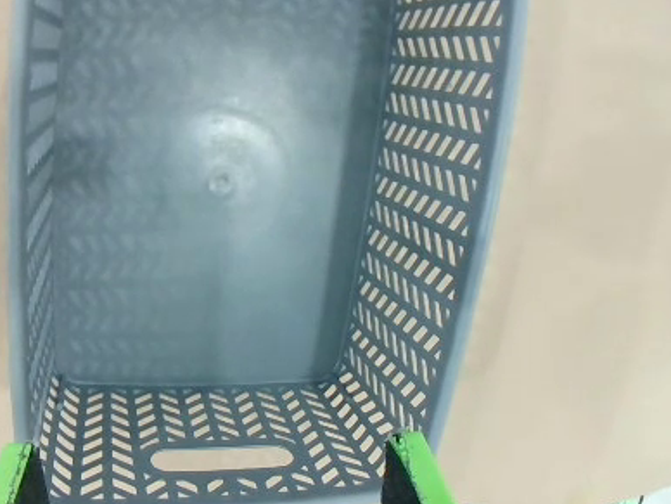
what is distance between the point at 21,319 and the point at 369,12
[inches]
10.7 inches.

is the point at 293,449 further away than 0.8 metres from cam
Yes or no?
No.

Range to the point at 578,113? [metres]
0.460 metres.

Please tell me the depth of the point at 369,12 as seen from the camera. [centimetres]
37.3 centimetres.

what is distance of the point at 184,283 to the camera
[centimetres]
38.4 centimetres.

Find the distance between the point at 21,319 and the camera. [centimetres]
23.5 centimetres.

